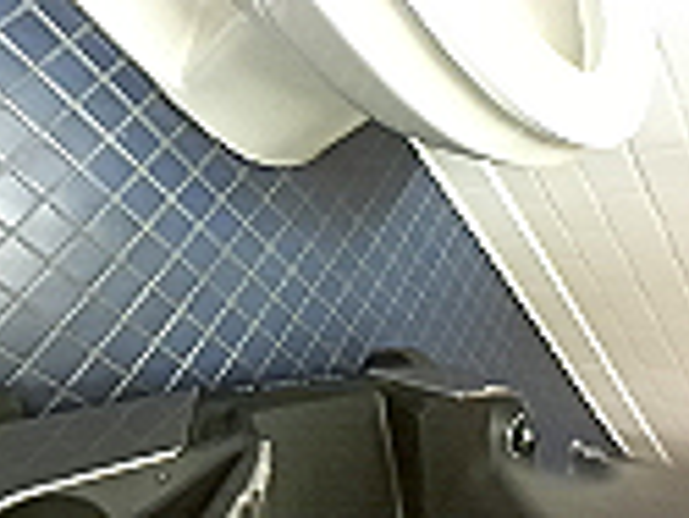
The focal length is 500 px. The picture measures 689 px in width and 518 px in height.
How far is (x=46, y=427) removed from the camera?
400mm

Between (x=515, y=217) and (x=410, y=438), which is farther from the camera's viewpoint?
(x=515, y=217)

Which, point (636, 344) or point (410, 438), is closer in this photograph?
point (410, 438)

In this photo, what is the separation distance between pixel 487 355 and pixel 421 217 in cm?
34.5

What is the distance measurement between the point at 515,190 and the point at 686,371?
494mm

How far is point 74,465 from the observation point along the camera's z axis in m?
0.344

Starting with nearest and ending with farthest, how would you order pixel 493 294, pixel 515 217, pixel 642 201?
pixel 642 201 → pixel 515 217 → pixel 493 294

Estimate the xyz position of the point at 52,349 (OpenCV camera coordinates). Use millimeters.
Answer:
(-322, 100, 530)

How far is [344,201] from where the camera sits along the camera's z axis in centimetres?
81.7

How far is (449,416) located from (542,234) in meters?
0.424

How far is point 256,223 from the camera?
709mm

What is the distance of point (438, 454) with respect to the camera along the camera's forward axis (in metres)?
0.551

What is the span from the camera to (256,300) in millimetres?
703

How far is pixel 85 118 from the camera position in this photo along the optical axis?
57.2 centimetres

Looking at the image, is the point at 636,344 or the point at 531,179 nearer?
the point at 531,179

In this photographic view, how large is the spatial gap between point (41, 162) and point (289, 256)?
0.341 m

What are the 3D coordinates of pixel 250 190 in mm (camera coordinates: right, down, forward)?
(-134, -98, 706)

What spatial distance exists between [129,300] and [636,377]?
982 millimetres

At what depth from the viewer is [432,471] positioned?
54.3 cm

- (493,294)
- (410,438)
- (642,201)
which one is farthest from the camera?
(493,294)

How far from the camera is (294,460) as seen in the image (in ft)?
1.570

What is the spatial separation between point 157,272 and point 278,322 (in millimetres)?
193

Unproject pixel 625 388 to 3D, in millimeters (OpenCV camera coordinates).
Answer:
(606, 280, 1074)
